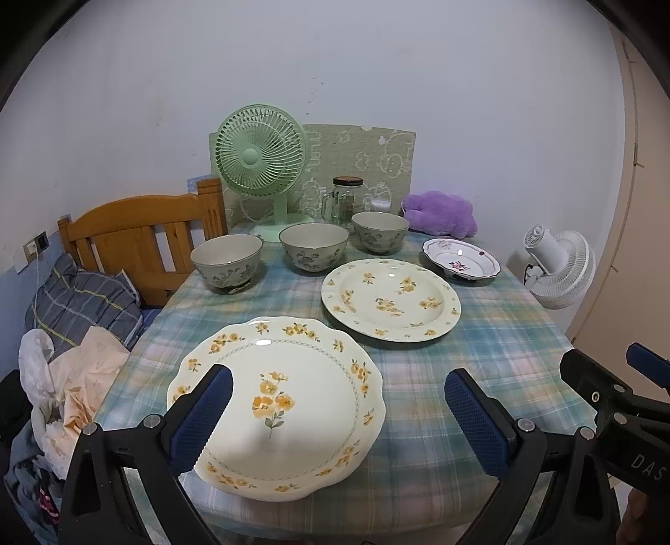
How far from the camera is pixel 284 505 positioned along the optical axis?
154mm

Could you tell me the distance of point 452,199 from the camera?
25.10 inches

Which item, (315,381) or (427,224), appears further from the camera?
(427,224)

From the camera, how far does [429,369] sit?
288 mm

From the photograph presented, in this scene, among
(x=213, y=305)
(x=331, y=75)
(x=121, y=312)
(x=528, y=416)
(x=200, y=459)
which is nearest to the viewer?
(x=200, y=459)

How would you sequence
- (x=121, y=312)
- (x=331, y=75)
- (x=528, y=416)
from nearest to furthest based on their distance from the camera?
1. (x=528, y=416)
2. (x=331, y=75)
3. (x=121, y=312)

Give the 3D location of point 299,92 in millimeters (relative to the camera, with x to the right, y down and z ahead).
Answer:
(-102, -532, 531)

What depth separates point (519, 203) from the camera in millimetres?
683

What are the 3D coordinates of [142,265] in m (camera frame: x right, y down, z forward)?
(-0.749, -0.103, 0.777)

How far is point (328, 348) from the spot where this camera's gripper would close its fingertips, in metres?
0.158

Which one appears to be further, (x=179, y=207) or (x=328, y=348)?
(x=179, y=207)

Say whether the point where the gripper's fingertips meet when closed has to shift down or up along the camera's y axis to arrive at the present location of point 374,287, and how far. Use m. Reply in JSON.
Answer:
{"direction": "up", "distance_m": 0.042}

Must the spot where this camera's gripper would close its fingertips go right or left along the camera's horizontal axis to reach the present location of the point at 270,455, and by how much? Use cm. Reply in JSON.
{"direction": "left", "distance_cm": 5.9}

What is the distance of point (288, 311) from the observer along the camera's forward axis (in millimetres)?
372

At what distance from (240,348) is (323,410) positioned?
0.123 m

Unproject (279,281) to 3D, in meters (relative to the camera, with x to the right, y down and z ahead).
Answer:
(-0.102, -0.018, 0.441)

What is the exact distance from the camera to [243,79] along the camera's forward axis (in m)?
0.494

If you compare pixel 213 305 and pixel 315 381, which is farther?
pixel 213 305

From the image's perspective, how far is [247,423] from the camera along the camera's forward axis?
0.214 metres

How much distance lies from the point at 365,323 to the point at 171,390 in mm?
231

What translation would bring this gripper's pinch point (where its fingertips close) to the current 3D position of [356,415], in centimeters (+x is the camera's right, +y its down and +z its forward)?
(1.8, 7.9, 8.9)

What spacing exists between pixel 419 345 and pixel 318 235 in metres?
0.290

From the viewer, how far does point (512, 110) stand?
0.509m

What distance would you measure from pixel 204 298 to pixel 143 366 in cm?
16.2

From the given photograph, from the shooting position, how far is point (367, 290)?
1.344 ft

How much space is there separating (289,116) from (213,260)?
31.1 centimetres

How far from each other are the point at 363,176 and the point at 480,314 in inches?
19.43
